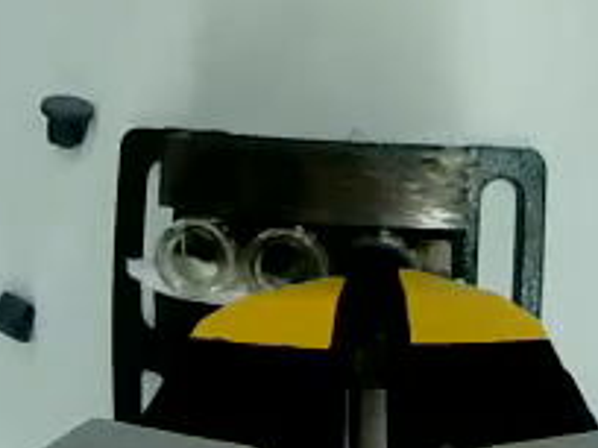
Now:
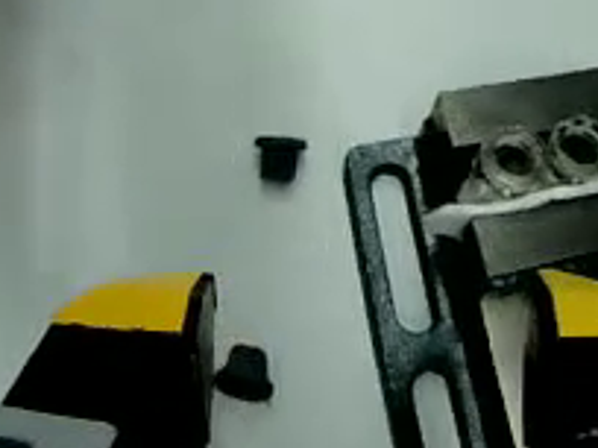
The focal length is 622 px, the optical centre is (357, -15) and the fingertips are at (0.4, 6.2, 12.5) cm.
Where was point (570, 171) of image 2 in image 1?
[259, 279]
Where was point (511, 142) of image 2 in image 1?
[204, 233]
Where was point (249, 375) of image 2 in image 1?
[15, 320]
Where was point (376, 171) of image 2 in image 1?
[152, 158]
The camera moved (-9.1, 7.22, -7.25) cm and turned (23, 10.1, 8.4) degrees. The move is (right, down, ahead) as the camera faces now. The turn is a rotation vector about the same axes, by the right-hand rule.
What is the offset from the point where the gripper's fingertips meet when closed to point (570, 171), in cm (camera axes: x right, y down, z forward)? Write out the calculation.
In image 1: (259, 279)
Lens distortion: significant, but it mostly cancels in the depth
Without the rotation = (259, 279) rotated by (-23, -10.1, -8.4) degrees = (168, 741)
Parallax in y = 741 - 171 = 570 px
Pixels from centre = 741 - (-15) = 756 px
Depth = (focal length * move down - pixels from centre * move ahead) / parallax = (622 * 7.22 - 756 * (-7.25)) / 570 = (4490.84 - (-5481)) / 570 = 9971.84 / 570 = 17.5 cm
Right of the camera ~ 6.5 cm
Down from the camera ~ 5.6 cm
Offset = (right, down, depth) - fingertips = (6.5, 5.6, 17.5) - (0.4, 6.2, 12.5) = (6.1, -0.6, 5.0) cm
Would the fingertips close on that exact spot? no
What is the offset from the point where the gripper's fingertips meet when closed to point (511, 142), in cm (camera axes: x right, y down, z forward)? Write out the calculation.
In image 1: (204, 233)
Lens distortion: significant, but it mostly cancels in the depth
Without the rotation = (204, 233) rotated by (-23, -10.1, -8.4) degrees = (84, 679)
Parallax in y = 679 - 142 = 537 px
Pixels from centre = 679 - (-15) = 694 px
Depth = (focal length * move down - pixels from centre * move ahead) / parallax = (622 * 7.22 - 694 * (-7.25)) / 537 = (4490.84 - (-5031.5)) / 537 = 9522.34 / 537 = 17.7 cm
Right of the camera ~ 4.6 cm
Down from the camera ~ 4.7 cm
Offset = (right, down, depth) - fingertips = (4.6, 4.7, 17.7) - (0.4, 6.2, 12.5) = (4.2, -1.5, 5.2) cm
Would the fingertips close on that exact spot? no
